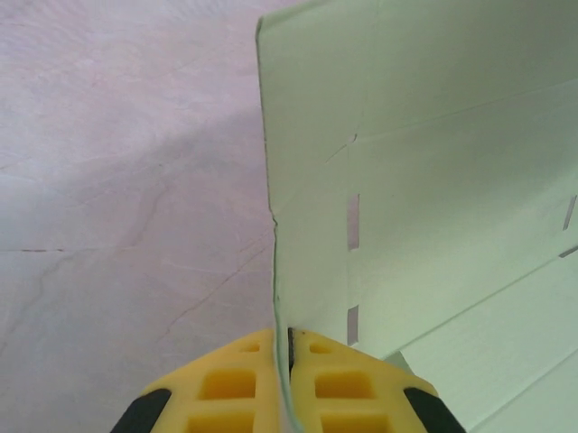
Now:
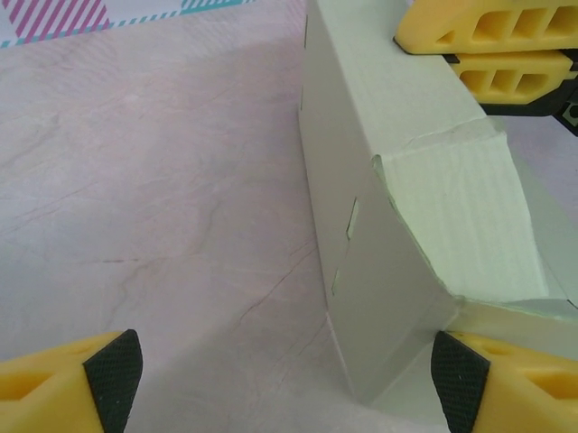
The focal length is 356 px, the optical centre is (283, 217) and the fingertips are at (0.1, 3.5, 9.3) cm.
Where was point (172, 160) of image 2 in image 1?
[120, 135]
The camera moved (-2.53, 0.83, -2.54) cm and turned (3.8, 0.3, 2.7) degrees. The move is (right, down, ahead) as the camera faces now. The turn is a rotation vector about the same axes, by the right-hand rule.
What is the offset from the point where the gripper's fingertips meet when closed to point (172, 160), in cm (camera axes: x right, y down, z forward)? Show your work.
Match in image 1: (120, 135)
Lens distortion: small
Without the rotation = (120, 135) rotated by (-3.8, -0.3, -2.7) degrees = (117, 167)
Disparity in x = 117 - 172 = -55 px
Pixels from centre = 117 - 283 = -166 px
Depth = (focal length × move right - pixels from centre × move ahead) / disparity = (356 × (-2.53) - (-166) × (-2.54)) / (-55) = (-900.68 - 421.64) / (-55) = -1322.32 / (-55) = 24.0 cm
Right of the camera = (x - centre x) × depth / focal length = (172 - 283) × 24.0 / 356 = -7.5 cm
Down from the camera = (y - centre y) × depth / focal length = (160 - 217) × 24.0 / 356 = -3.8 cm
From the fingertips = (right, down, depth) - fingertips = (-7.5, -3.8, 24.0) - (0.1, 3.5, 9.3) = (-7.6, -7.3, 14.7) cm
Between the fingers? no
